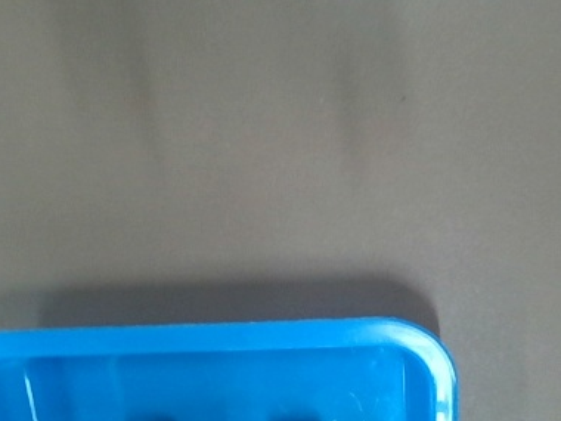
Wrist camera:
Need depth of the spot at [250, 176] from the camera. 29.6 cm
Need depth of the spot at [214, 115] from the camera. 29.3 cm
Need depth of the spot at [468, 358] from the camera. 29.9 cm
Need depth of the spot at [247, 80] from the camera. 28.8 cm
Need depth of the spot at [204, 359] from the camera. 31.6 cm
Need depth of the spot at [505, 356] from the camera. 29.7 cm
